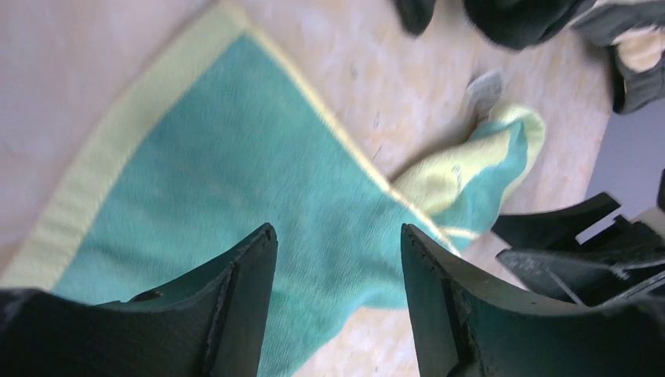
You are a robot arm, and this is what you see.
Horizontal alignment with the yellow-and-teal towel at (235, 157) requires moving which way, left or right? left
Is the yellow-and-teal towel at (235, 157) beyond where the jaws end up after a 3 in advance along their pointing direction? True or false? false
